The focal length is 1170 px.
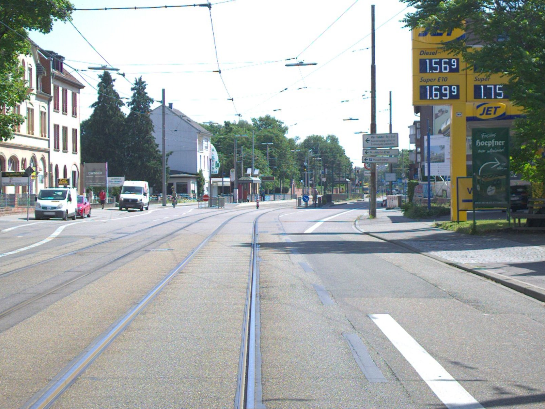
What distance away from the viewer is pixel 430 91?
44.2 meters

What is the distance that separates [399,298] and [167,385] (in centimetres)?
787

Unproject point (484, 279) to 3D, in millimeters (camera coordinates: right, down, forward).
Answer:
(3681, 1296, 20269)

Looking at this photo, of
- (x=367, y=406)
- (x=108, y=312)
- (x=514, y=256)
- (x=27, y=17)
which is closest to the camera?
(x=367, y=406)

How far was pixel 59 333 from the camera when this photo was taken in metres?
12.9

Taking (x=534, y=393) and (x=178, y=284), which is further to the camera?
(x=178, y=284)

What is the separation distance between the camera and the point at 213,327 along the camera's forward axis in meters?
13.3

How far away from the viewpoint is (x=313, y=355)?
11.1 metres

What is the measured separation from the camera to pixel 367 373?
984 cm

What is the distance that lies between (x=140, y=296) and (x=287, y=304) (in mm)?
2678

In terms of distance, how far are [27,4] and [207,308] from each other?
20.1m

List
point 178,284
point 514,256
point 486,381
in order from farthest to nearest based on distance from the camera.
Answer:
point 514,256
point 178,284
point 486,381

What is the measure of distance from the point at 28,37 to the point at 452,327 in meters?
28.9

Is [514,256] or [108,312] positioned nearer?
[108,312]

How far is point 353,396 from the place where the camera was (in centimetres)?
872

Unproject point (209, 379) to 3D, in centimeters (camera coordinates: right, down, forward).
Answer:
(-51, 142, 955)

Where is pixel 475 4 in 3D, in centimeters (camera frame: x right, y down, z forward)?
(540, -530, 3117)

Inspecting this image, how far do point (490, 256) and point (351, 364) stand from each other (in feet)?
54.9

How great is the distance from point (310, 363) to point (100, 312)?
5.24 meters

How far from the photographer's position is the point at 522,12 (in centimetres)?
3677

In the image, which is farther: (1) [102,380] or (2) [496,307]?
(2) [496,307]

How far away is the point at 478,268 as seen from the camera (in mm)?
22672

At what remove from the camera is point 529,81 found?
124ft
